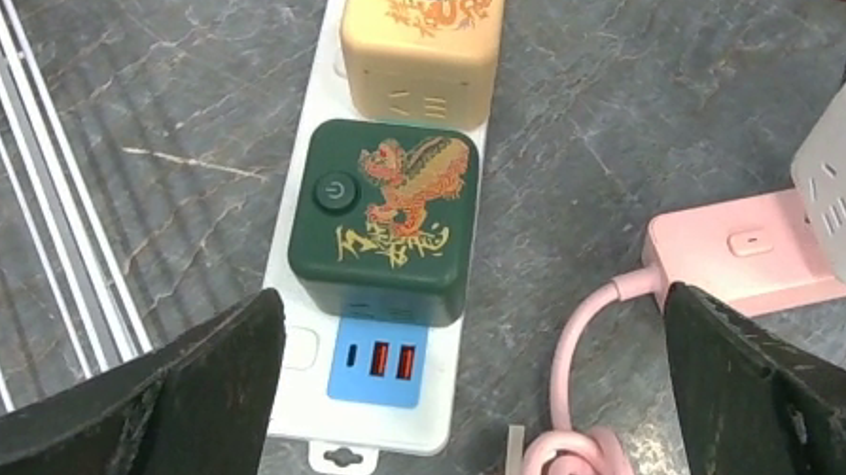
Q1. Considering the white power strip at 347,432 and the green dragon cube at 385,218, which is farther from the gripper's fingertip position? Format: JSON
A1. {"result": "white power strip"}

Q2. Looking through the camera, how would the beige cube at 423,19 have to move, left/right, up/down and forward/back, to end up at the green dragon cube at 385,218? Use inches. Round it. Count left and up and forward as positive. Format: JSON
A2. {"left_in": 0, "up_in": -3, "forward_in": -1}

